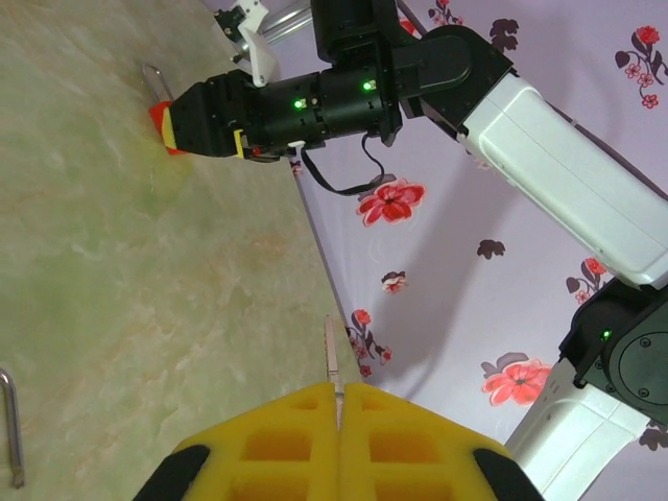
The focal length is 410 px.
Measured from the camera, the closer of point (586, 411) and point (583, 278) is point (586, 411).
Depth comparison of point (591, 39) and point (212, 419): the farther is point (591, 39).
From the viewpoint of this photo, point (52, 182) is 0.257 m away.
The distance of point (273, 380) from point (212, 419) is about 0.108 m.
